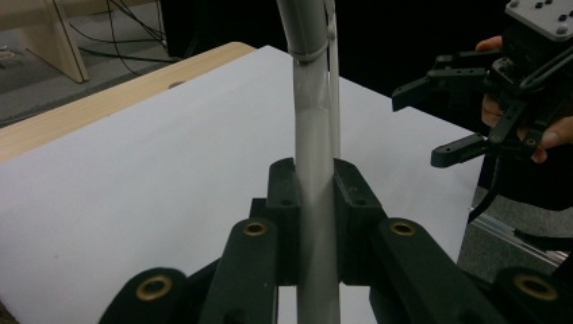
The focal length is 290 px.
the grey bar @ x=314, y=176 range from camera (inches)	3.7
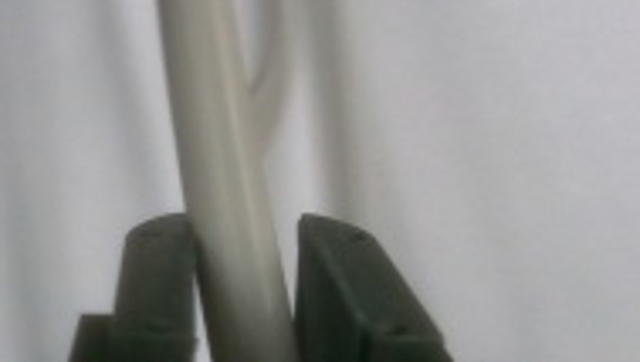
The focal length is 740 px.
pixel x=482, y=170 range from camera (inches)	9.8
